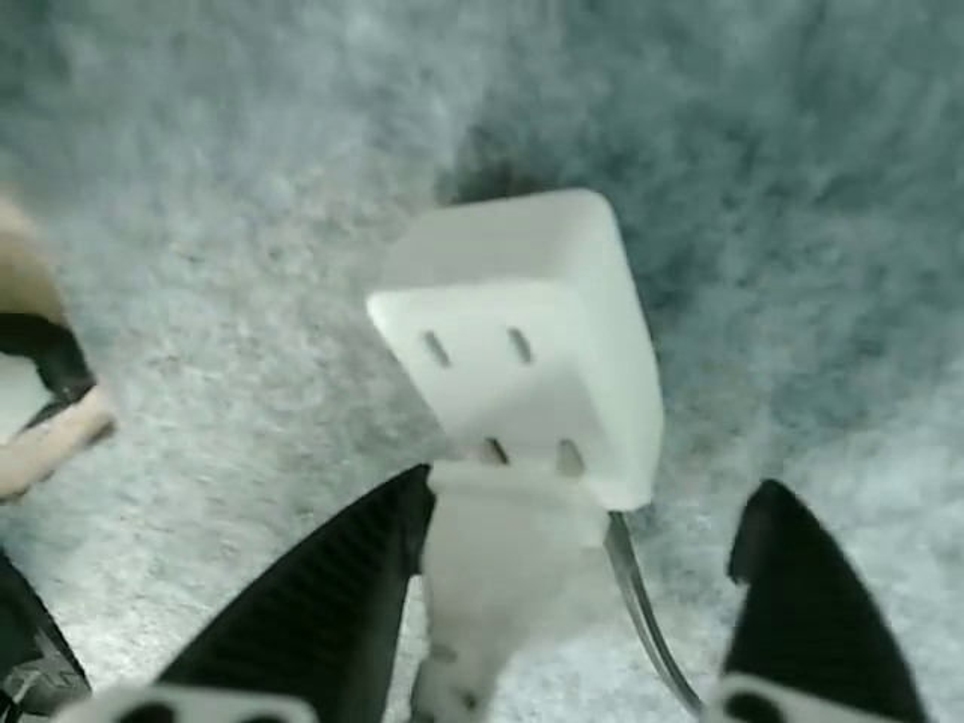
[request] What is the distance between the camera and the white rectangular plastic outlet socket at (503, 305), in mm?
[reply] 80 mm
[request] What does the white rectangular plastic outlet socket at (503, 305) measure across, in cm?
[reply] 3.5 cm
